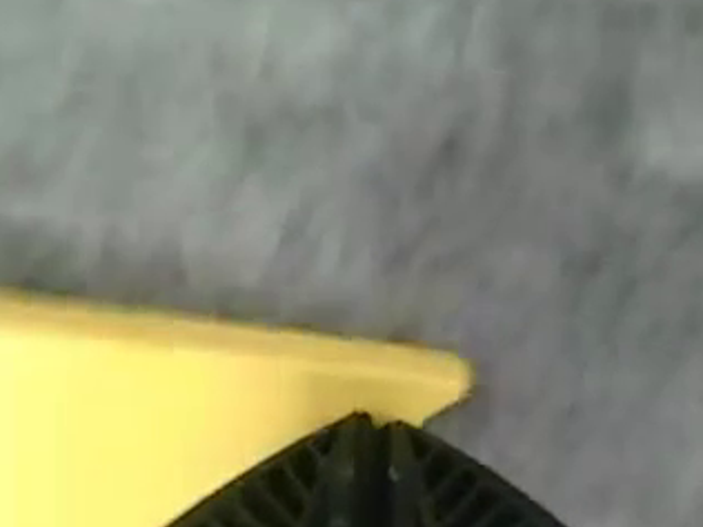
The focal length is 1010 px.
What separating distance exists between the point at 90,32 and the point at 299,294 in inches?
1.48

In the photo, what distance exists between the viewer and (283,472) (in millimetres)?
112

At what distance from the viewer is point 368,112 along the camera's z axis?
0.114 meters

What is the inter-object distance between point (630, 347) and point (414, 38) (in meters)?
0.046

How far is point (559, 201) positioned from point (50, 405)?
0.064 m

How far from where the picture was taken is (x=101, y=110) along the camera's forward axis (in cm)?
11.4

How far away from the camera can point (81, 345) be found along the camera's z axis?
119 mm

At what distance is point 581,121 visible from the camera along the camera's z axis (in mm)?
116

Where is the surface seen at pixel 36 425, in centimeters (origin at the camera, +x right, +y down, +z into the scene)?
(-3.6, 1.9, 12.0)

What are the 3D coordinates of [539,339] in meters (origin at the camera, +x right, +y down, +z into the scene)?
(0.023, 0.009, 0.123)

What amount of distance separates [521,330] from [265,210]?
0.113 feet

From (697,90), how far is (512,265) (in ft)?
0.096

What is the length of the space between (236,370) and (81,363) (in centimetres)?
1.8

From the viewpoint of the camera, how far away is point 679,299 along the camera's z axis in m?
0.122

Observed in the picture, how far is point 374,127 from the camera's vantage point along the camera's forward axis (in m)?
0.114

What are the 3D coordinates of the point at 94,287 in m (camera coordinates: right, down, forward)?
(-0.030, 0.003, 0.122)

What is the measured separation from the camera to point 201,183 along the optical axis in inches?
4.58

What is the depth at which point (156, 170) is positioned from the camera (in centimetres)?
11.6
